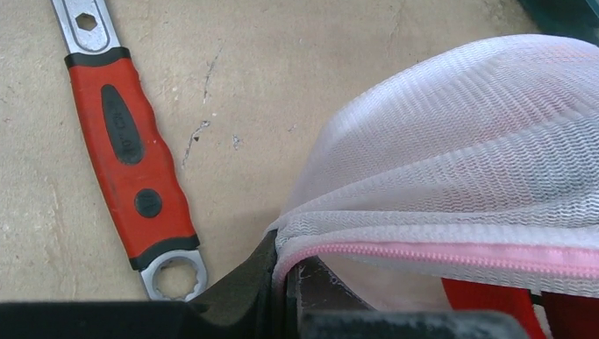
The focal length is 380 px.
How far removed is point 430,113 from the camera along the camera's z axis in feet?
0.37

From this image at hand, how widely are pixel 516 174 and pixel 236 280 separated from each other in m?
0.07

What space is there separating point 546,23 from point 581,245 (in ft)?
1.17

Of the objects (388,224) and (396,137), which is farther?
(396,137)

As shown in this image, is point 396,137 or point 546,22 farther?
point 546,22

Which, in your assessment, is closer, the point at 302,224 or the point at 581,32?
the point at 302,224

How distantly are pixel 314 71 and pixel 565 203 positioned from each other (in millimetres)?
189

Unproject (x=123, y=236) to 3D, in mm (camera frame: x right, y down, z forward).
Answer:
(-84, 32, 180)

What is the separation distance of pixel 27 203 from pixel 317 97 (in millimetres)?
167

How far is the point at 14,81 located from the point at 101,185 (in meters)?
0.06

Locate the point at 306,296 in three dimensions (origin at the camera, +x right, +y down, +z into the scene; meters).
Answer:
(0.002, 0.028, 0.082)

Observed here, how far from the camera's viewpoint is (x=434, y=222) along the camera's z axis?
0.289ft

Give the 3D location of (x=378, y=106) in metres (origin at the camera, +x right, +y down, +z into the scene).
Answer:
(0.027, -0.021, 0.126)

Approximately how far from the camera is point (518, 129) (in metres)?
0.10

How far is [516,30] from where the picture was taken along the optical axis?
33.9 centimetres

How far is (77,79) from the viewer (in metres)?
0.18

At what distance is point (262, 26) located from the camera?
236mm

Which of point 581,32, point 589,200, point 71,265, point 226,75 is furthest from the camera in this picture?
point 581,32

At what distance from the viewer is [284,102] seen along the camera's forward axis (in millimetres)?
236

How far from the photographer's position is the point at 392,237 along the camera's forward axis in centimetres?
8.6

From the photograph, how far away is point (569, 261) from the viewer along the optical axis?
72mm

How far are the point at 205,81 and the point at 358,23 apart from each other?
12.0cm

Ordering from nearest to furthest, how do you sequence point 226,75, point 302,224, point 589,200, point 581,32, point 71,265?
point 589,200, point 302,224, point 71,265, point 226,75, point 581,32
